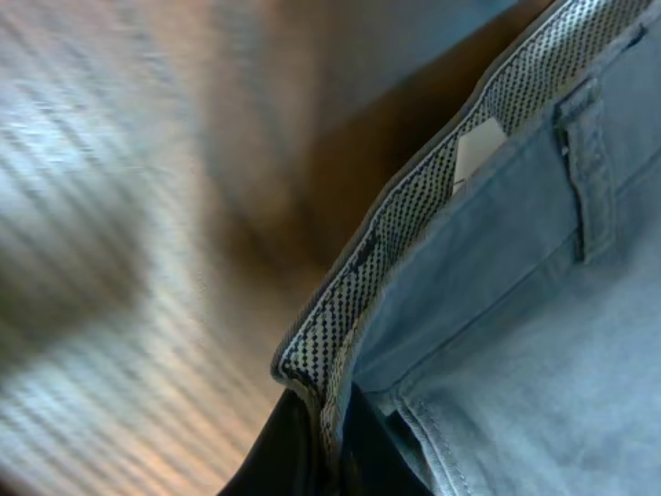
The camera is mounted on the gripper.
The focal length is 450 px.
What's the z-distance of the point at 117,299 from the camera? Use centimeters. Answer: approximately 11.5 centimeters
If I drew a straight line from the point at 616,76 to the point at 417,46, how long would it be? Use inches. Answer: approximately 2.0 inches
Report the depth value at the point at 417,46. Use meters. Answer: approximately 0.114 meters
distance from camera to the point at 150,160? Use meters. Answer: approximately 0.107 meters
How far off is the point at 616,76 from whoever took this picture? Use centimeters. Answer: approximately 11.6 centimeters
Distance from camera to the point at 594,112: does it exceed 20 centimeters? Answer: no
